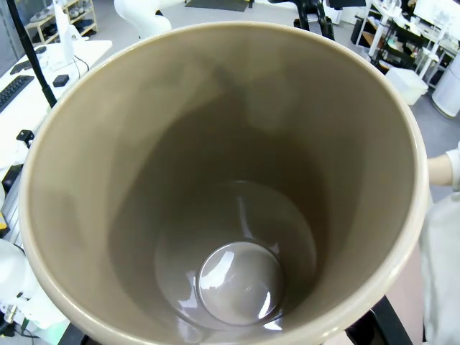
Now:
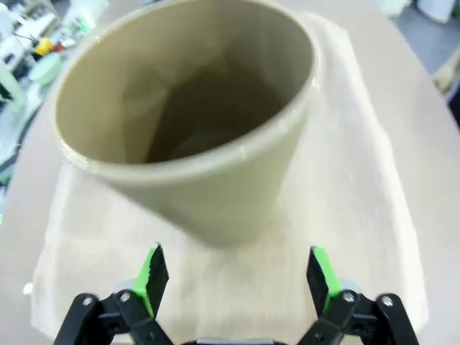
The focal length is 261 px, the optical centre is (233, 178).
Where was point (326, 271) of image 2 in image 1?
out of view
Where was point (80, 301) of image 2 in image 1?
on the gripper
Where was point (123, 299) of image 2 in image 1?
out of view
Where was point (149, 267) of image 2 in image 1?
out of view
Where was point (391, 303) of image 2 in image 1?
out of view
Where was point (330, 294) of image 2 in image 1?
out of view
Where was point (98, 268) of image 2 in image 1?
out of view
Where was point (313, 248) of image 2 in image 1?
out of view
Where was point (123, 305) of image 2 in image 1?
on the gripper
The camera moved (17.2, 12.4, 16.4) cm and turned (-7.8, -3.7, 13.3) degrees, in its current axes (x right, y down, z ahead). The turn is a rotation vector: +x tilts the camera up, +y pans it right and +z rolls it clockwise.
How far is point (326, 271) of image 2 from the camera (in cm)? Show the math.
In image 1: out of view, so can't triangulate
Depth ≈ 10.5 cm
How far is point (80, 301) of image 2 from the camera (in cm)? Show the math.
In image 1: it moves with the camera, so can't triangulate
Depth ≈ 8.2 cm
